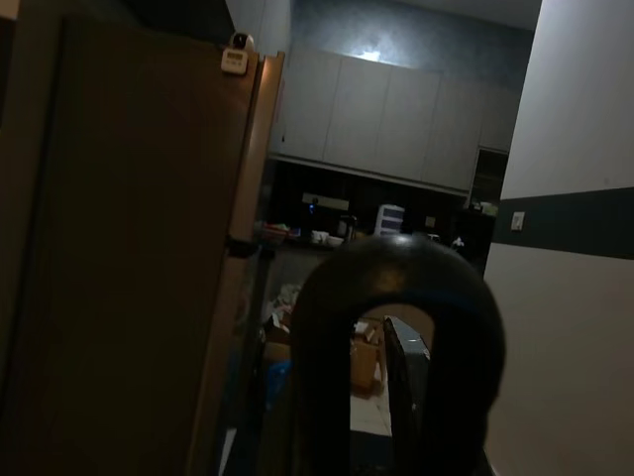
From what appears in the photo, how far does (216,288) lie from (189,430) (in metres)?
0.373

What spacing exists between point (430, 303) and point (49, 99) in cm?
117.4

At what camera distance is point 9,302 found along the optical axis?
0.966 metres

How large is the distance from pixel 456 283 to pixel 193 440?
3.723 ft

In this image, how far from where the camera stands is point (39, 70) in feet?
3.015

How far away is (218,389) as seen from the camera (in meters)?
1.008

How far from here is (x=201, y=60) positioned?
97.1 centimetres

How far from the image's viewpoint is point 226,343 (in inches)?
39.48

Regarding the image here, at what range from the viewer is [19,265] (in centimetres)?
97.2

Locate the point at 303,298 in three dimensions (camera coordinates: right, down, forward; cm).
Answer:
(-0.2, 1.0, 6.2)

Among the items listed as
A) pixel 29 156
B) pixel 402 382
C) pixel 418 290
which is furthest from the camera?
pixel 29 156

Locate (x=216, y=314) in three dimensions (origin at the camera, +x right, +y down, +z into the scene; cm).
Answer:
(-25.8, 19.6, 99.8)

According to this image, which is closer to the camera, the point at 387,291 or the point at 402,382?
the point at 387,291

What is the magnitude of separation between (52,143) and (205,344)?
0.618 metres

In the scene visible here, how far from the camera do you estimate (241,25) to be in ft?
4.190

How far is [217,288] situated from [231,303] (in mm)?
53

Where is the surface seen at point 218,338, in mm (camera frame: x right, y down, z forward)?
(-254, 257, 1001)

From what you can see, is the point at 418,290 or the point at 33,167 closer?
the point at 418,290

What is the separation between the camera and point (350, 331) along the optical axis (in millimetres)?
60

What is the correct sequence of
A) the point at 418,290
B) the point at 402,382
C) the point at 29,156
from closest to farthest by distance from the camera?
the point at 418,290, the point at 402,382, the point at 29,156

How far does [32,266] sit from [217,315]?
1.533 ft

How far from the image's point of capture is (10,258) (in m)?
0.947

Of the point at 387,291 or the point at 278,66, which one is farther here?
the point at 278,66
